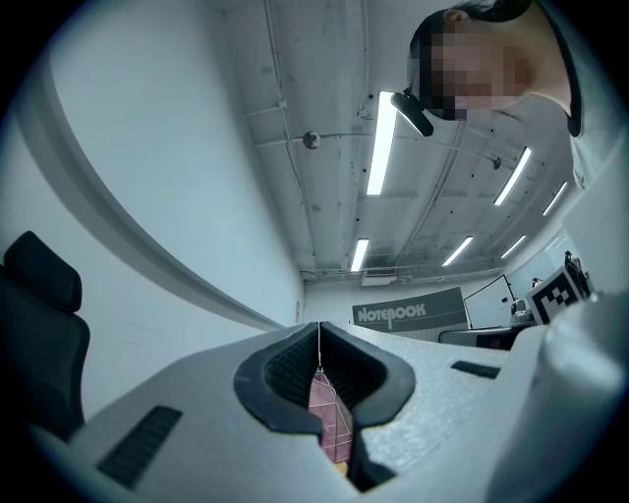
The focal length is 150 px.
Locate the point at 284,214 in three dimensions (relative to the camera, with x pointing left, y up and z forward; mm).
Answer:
(542, 642, 2574)

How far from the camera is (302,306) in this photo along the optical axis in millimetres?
4195

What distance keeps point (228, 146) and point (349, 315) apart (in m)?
4.554

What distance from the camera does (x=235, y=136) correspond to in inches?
45.44

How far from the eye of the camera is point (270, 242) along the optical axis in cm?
216.2

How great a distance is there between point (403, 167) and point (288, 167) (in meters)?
1.818

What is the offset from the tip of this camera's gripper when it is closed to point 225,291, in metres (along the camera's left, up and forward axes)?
(0.742, -0.284, 0.978)

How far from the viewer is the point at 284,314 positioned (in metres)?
2.559

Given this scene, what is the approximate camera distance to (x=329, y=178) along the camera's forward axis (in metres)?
2.207

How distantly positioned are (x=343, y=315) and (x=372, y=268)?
1.643 meters

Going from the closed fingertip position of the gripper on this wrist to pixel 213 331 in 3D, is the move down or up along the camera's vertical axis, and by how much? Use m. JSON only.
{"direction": "down", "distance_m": 0.652}

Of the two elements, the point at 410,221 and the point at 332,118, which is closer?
the point at 332,118

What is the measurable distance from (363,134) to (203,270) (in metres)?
2.007

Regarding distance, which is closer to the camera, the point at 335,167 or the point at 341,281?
the point at 335,167

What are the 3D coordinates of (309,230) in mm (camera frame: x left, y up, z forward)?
(107, 377, 2745)

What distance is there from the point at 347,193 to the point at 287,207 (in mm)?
1062

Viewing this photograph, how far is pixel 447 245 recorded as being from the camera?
3.754 meters

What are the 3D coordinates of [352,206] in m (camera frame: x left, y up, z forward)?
(-0.638, 0.745, 2.420)

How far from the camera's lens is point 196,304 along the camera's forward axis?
0.909m

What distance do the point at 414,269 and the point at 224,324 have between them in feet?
16.723

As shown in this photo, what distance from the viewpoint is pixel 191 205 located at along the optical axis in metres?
0.767

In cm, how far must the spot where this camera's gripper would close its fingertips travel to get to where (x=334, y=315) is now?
449.1

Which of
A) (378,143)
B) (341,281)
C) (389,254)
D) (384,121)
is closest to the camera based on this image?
(384,121)

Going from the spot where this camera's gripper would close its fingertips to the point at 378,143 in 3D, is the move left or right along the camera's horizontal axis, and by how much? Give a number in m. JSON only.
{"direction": "right", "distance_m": 0.668}

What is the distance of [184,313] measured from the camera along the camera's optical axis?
78.3cm

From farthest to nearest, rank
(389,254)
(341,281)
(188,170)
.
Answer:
1. (341,281)
2. (389,254)
3. (188,170)

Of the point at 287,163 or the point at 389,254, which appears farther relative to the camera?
the point at 389,254
